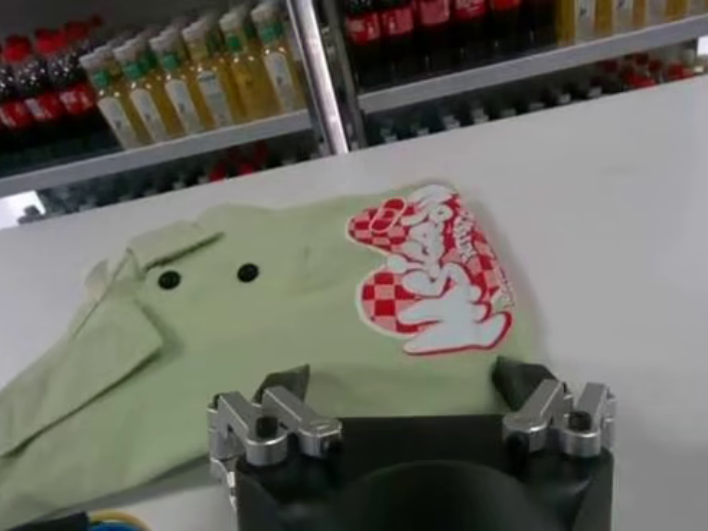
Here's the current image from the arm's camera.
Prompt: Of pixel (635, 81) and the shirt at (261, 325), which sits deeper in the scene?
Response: pixel (635, 81)

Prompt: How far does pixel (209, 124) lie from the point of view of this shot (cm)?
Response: 106.9

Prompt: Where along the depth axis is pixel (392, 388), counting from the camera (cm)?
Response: 22.7

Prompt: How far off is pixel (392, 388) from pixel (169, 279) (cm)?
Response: 16.4

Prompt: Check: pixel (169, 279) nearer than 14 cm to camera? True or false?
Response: false

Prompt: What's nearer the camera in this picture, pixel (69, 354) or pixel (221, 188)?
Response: pixel (69, 354)

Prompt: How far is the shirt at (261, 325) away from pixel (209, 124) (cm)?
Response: 90.4

